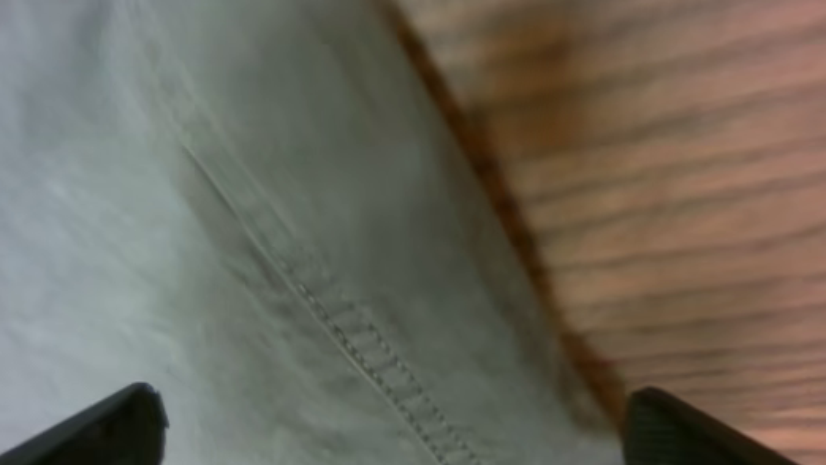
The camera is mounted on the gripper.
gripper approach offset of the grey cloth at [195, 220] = 1.7in
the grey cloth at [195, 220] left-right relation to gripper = left
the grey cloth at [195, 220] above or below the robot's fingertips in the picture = above
